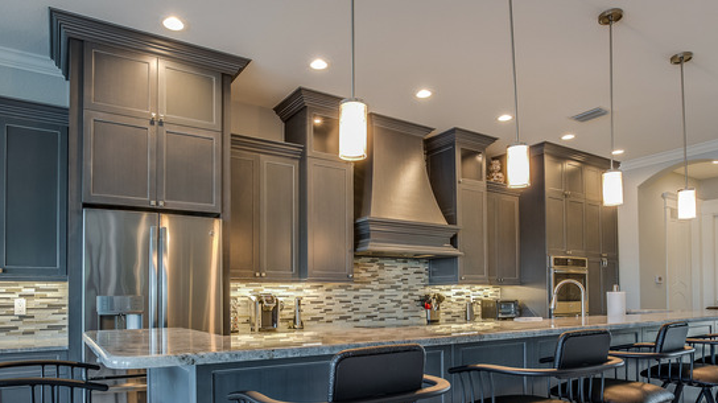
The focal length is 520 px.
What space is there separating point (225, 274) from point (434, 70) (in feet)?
6.87

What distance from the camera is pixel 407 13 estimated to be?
3130 mm

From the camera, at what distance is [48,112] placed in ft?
11.0

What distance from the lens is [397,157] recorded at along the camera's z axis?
4.95 metres

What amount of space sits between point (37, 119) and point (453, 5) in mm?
2676

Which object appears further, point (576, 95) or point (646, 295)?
point (646, 295)

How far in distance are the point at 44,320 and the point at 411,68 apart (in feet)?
10.1

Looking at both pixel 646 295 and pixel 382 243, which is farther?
pixel 646 295

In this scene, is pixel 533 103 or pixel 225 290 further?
pixel 533 103

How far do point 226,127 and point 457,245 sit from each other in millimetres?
2670

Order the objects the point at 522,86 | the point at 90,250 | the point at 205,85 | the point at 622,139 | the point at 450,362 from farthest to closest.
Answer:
the point at 622,139 → the point at 522,86 → the point at 205,85 → the point at 90,250 → the point at 450,362

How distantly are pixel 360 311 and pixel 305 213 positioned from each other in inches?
50.1

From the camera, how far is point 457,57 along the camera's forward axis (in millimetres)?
3718

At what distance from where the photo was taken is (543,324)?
268 centimetres

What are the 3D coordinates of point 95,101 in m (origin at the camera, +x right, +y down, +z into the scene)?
(-1.57, -0.60, 3.12)

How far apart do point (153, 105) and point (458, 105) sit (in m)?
2.54

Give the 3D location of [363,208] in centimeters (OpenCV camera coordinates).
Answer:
(4, 6, 467)

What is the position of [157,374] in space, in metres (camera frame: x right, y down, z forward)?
(-0.77, 0.66, 1.94)

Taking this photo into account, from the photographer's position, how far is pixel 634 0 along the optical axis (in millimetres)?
3068

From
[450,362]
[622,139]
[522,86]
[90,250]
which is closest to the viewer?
[450,362]

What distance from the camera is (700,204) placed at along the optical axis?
25.4ft

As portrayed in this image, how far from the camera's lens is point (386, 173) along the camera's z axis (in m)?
4.80

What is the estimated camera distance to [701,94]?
4501 millimetres
